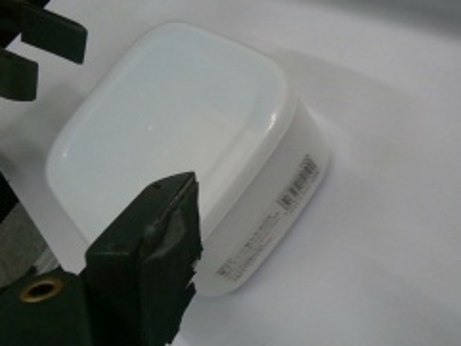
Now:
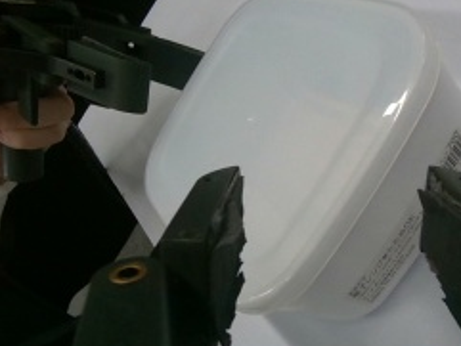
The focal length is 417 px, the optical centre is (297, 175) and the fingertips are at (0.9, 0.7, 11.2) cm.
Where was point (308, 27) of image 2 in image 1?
[202, 56]
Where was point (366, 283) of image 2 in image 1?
[231, 265]
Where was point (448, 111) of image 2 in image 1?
[301, 138]
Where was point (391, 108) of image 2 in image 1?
[262, 128]
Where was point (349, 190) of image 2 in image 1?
[221, 190]
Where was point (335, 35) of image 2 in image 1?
[223, 67]
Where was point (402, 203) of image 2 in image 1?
[263, 204]
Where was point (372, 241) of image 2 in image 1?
[237, 233]
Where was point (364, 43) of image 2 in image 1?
[243, 78]
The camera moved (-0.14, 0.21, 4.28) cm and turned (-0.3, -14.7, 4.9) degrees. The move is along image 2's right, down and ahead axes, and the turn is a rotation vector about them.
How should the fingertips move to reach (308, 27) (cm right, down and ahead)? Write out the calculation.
Match in image 1: (202, 56)
Lens distortion: small
Without the rotation = (202, 56) rotated by (0.3, 14.7, -4.9) degrees = (301, 61)
Shift in y = 61 - 27 = 34 px
Pixels from centre = 61 - 175 = -114 px
Depth = (focal length × move down - pixels from centre × move ahead) / shift = (417 × 0.21 - (-114) × 4.28) / 34 = (87.57 - (-487.92)) / 34 = 575.49 / 34 = 16.9 cm
Right of the camera = (x - centre x) × depth / focal length = (308 - 297) × 16.9 / 417 = 0.4 cm
Down from the camera = (y - centre y) × depth / focal length = (27 - 175) × 16.9 / 417 = -6.0 cm
From the fingertips = (right, down, depth) - fingertips = (0.4, -6.0, 16.9) - (0.9, 0.7, 11.2) = (-0.5, -6.7, 5.7) cm
Between the fingers? no
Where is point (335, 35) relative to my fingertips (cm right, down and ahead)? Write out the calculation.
Match in image 1: (223, 67)
Lens distortion: small
Without the rotation = (223, 67) rotated by (0.3, 14.7, -4.9) degrees = (322, 68)
Shift in y = 68 - 35 = 33 px
Pixels from centre = 68 - 175 = -107 px
Depth = (focal length × move down - pixels from centre × move ahead) / shift = (417 × 0.21 - (-107) × 4.28) / 33 = (87.57 - (-457.96)) / 33 = 545.53 / 33 = 16.5 cm
Right of the camera = (x - centre x) × depth / focal length = (335 - 297) × 16.5 / 417 = 1.5 cm
Down from the camera = (y - centre y) × depth / focal length = (35 - 175) × 16.5 / 417 = -5.5 cm
From the fingertips = (right, down, depth) - fingertips = (1.5, -5.5, 16.5) - (0.9, 0.7, 11.2) = (0.6, -6.2, 5.3) cm
Between the fingers? no
